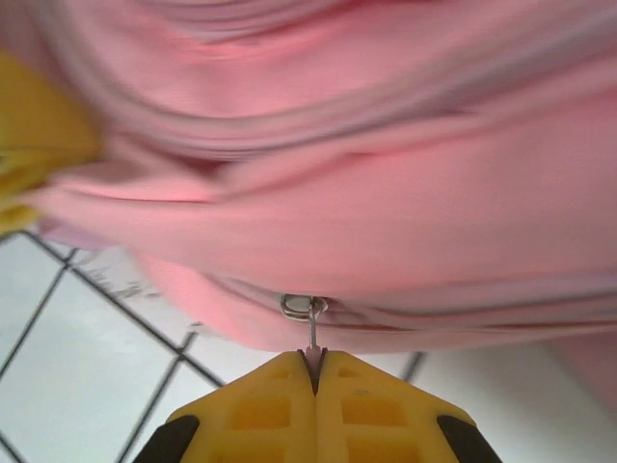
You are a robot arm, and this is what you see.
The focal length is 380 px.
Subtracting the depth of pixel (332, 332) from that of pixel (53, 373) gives 0.064 m.
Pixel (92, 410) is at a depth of 0.202 m.
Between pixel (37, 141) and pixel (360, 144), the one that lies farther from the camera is pixel (360, 144).
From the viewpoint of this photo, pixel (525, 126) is 0.109 m away.
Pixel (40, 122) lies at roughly 0.097 m from the camera.
